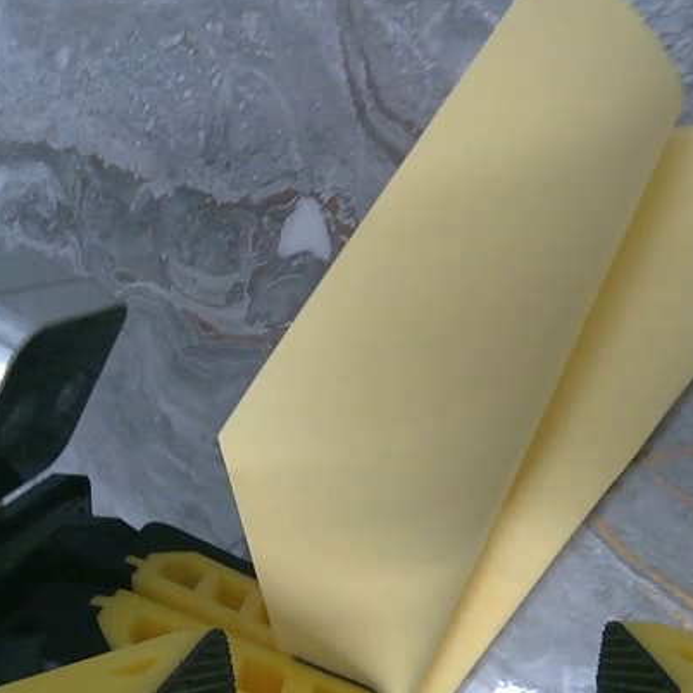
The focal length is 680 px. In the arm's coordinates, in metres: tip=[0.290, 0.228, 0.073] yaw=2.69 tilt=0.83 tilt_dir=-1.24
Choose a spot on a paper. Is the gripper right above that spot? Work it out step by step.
Paper: at (380, 464)
Spot straight below the gripper: (587, 594)
Error right in the picture: about -0.022 m
Error up in the picture: about 0.028 m
Picture right, in the arm's axes = (cos(yaw), sin(yaw)) = (cos(2.69), sin(2.69)) = (-0.900, 0.436)
Picture up, in the arm's axes = (-sin(yaw), cos(yaw)) = (-0.436, -0.900)
Move = error right * picture right + error up * picture up = -0.022 * (-0.900, 0.436) + 0.028 * (-0.436, -0.900) = (0.008, -0.035) m
New position = tip + move = (0.290, 0.228) + (0.008, -0.035) = (0.298, 0.193) m
Length of the move = sqrt(0.008^2 + (-0.035)^2) = 0.036 m
Lined up (within 0.02 m)? 0.036 >= 0.02, so no
